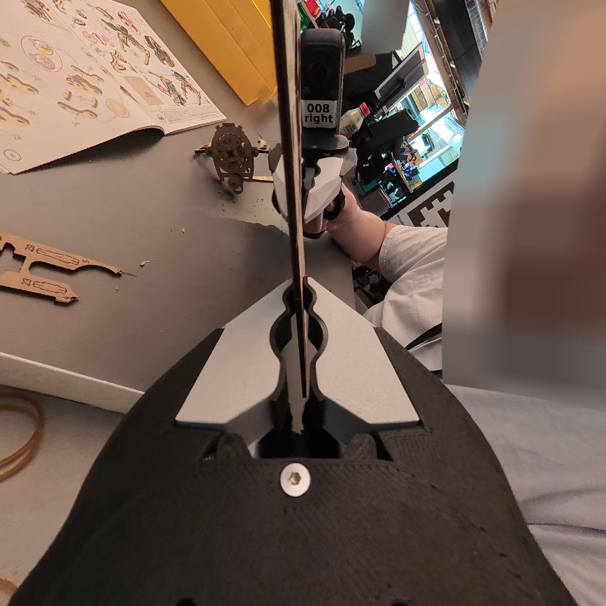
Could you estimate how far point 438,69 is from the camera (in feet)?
15.834

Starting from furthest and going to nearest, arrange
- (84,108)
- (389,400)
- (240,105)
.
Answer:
(240,105)
(84,108)
(389,400)

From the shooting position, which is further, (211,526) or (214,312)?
(214,312)

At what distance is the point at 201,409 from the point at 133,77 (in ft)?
1.100

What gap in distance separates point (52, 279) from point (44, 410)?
6.6cm

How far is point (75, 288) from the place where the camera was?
0.457 ft

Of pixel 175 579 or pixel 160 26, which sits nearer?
pixel 175 579

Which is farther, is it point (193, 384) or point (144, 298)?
point (144, 298)

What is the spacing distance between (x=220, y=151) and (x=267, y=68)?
0.836ft

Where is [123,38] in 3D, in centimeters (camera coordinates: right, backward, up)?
(-18.6, -26.3, 27.3)

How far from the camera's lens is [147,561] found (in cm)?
4.1

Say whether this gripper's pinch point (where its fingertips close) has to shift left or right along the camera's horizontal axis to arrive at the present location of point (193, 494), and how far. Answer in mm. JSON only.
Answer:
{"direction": "left", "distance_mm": 20}

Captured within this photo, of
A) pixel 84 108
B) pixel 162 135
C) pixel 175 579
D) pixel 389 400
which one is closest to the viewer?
pixel 175 579

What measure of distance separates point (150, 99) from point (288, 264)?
214 mm

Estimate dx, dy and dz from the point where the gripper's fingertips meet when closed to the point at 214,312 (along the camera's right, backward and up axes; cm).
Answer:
(-7.0, -4.9, -2.2)

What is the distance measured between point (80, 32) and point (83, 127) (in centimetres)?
12.7

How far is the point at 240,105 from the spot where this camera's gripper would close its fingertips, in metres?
0.431

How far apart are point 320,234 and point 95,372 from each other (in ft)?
0.961

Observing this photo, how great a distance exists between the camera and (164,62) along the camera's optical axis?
305mm

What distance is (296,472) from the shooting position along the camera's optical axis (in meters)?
0.052

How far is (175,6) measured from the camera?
368 mm

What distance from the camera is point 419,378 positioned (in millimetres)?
75

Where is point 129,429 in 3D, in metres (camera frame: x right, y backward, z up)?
(-0.043, -0.063, -0.031)

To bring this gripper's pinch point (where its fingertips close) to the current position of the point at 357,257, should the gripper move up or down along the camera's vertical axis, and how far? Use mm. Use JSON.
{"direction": "up", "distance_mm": 77}

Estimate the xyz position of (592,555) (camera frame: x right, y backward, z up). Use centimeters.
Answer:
(20.2, -17.7, -17.5)

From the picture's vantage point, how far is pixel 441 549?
0.042m

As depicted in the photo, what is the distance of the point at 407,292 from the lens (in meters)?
0.429
